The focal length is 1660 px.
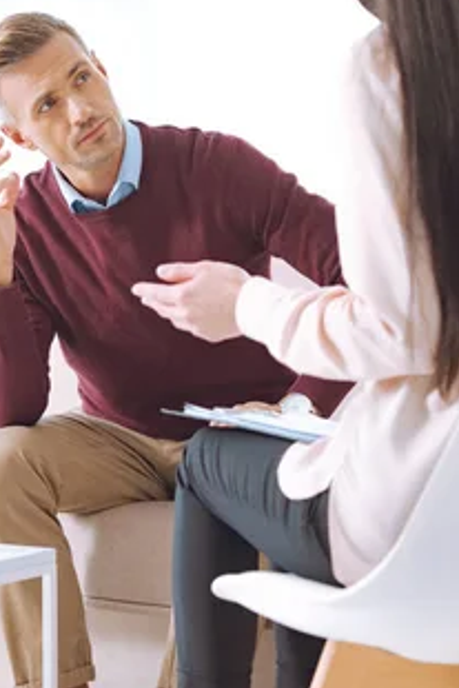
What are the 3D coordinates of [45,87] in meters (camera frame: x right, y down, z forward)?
(-0.26, -0.36, 2.31)

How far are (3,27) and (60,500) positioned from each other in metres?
0.67

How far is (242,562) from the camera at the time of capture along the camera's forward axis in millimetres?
1740

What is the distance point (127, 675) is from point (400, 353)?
109 centimetres

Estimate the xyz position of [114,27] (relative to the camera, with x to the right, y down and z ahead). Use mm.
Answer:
(-314, -861, 4547)

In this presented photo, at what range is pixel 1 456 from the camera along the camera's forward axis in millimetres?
2215

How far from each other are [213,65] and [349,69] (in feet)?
10.2

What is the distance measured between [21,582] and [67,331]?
17.1 inches

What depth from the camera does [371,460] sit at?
142cm

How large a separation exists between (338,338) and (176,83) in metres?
3.24

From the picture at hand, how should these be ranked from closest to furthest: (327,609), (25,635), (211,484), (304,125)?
(327,609) → (211,484) → (25,635) → (304,125)

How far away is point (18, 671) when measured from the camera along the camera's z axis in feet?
7.09

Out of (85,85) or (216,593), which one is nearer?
(216,593)

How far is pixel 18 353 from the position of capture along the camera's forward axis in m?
2.31

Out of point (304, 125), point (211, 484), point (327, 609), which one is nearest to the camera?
point (327, 609)

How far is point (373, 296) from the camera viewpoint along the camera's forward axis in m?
1.39

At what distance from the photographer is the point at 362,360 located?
139 centimetres

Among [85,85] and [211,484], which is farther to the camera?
[85,85]

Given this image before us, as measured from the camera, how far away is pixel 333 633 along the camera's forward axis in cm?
141

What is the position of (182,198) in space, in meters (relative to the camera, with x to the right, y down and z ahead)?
(-0.07, -0.21, 2.38)

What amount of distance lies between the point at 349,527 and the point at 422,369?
167 mm

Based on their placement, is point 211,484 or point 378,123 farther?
point 211,484

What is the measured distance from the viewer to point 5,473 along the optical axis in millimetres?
2197
